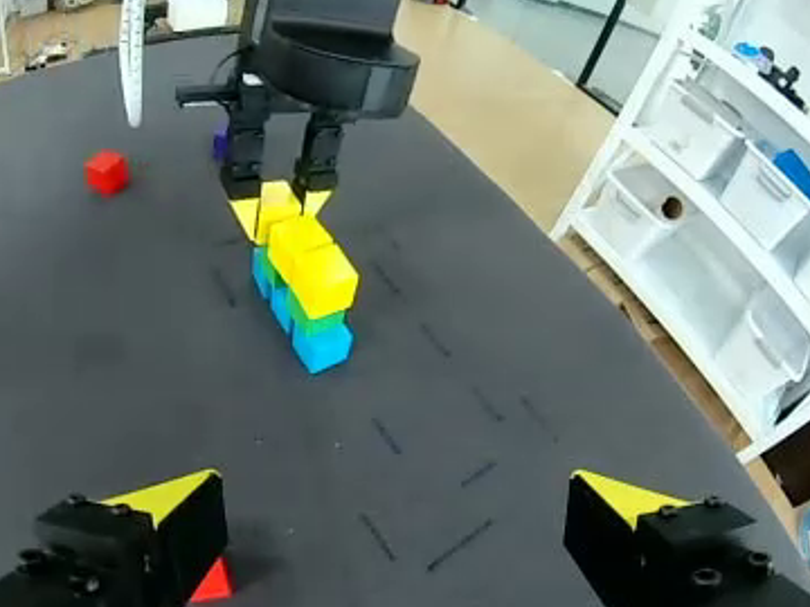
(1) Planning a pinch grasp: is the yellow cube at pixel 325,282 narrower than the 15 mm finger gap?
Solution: Nope.
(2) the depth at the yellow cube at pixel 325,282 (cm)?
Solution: 28 cm.
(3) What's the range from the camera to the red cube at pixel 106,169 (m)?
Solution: 0.37 m.
